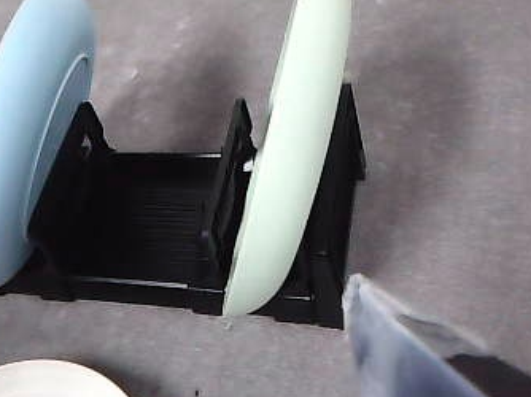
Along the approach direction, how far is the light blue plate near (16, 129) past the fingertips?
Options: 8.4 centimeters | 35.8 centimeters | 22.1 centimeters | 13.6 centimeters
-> 22.1 centimeters
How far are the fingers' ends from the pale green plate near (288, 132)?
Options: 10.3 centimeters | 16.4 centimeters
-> 16.4 centimeters
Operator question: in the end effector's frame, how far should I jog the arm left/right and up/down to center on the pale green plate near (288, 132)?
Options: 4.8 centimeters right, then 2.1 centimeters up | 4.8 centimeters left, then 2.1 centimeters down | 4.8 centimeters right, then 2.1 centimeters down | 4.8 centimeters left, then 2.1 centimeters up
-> 4.8 centimeters right, then 2.1 centimeters down
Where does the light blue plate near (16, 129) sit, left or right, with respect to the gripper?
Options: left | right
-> left
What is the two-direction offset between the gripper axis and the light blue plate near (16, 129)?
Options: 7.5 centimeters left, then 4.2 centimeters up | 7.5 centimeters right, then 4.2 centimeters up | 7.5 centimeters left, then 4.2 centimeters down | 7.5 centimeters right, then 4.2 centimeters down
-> 7.5 centimeters left, then 4.2 centimeters down
